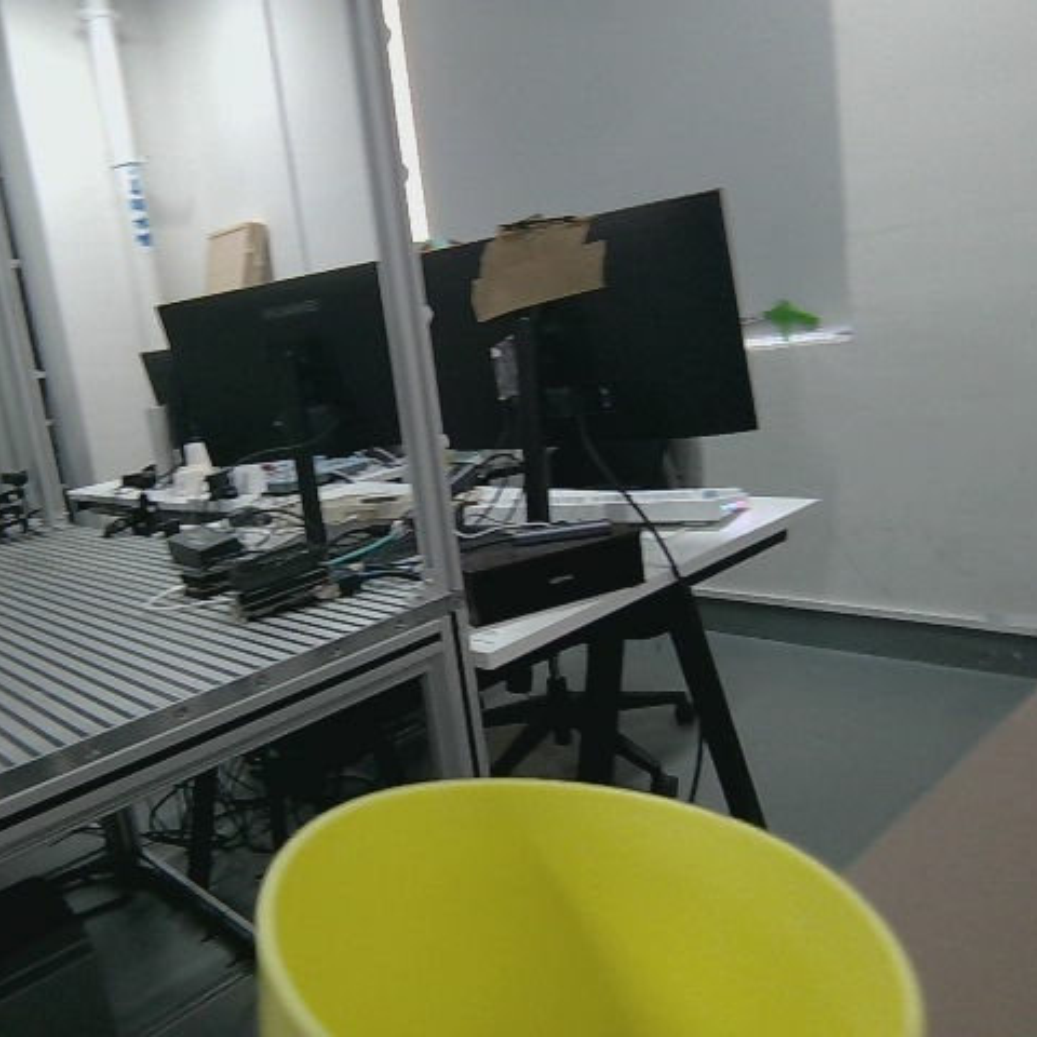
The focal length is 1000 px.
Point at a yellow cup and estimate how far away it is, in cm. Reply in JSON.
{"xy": [491, 906], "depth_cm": 14.1}
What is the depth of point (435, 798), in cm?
14.1
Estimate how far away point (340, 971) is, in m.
0.125
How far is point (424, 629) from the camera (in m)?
0.981
